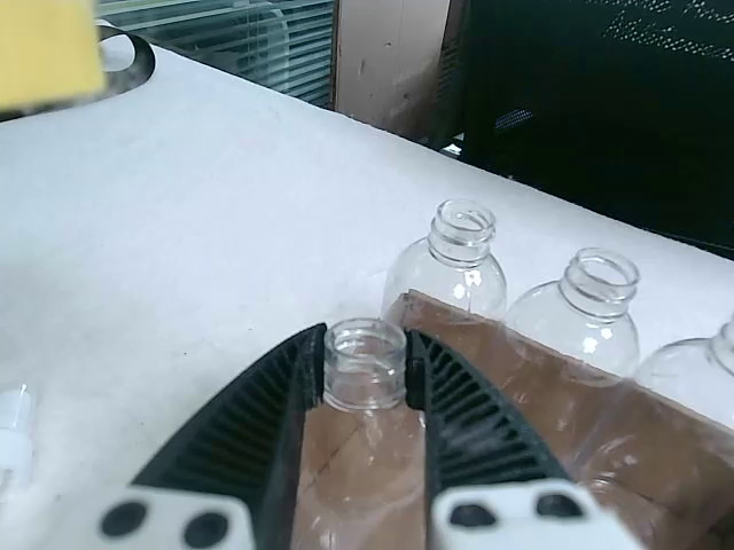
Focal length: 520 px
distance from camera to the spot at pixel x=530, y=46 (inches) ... 19.1
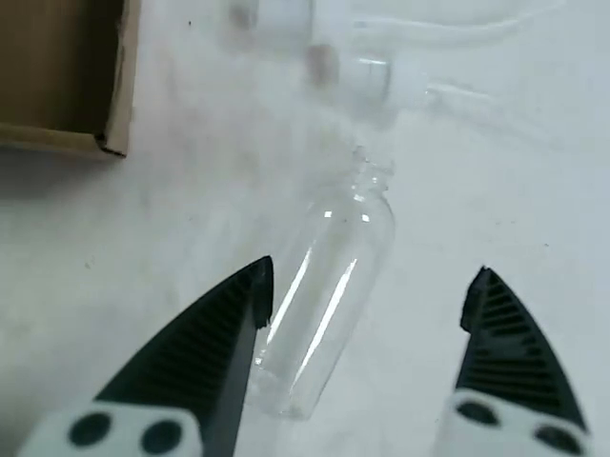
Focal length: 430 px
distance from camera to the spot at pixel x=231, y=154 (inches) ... 7.8
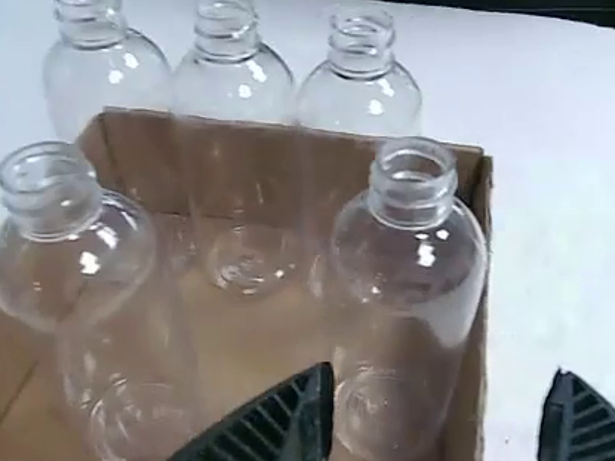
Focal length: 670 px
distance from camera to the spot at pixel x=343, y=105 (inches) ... 8.0
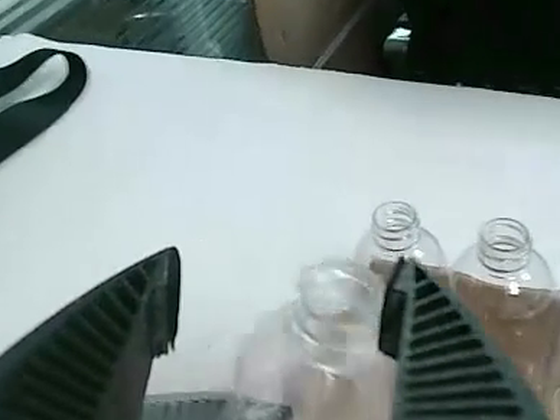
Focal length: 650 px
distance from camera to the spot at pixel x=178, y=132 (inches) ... 20.4
